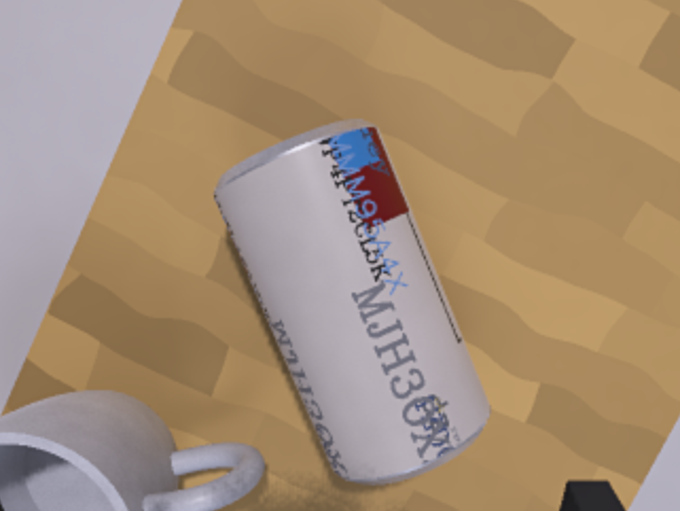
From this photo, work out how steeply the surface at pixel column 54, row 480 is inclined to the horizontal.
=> 0 deg
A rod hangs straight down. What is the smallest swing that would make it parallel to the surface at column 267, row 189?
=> 70 deg
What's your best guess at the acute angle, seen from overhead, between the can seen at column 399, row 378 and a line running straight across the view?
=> 67 deg
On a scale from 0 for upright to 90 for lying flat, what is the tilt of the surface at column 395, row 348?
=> 77 deg
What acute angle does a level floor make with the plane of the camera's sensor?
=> 3 deg
